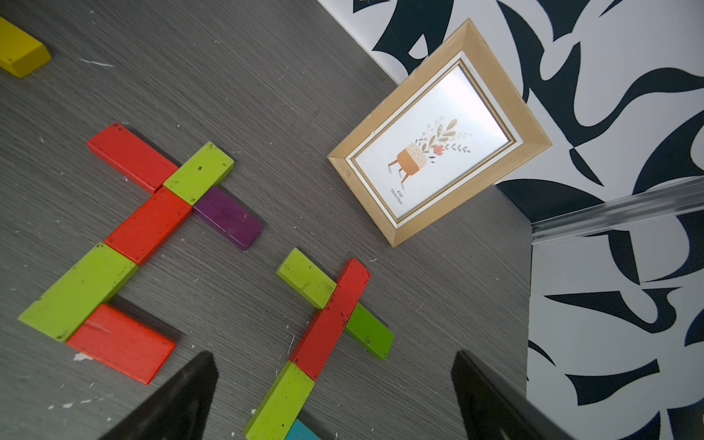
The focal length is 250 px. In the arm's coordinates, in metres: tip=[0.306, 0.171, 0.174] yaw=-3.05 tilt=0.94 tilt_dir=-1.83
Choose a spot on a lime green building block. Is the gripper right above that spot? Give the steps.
Lime green building block: pixel (275, 416)
Going straight down, the gripper lands at: (265, 344)
Error right in the picture ≈ 0.012 m
Error up in the picture ≈ -0.050 m
Picture right, in the arm's axes = (cos(yaw), sin(yaw)) = (cos(-3.05), sin(-3.05)) = (-0.996, -0.091)
Picture up, in the arm's axes = (-sin(yaw), cos(yaw)) = (0.091, -0.996)
Move = error right × picture right + error up × picture up = 0.012 × (-0.996, -0.091) + (-0.050) × (0.091, -0.996) = (-0.017, 0.049) m
Target = tip + move = (0.306, 0.171) + (-0.017, 0.049) = (0.289, 0.220) m
Distance to move = √((-0.017)² + 0.049²) = 0.052 m
Lined up (within 0.02 m)? 0.052 ≥ 0.02, so no
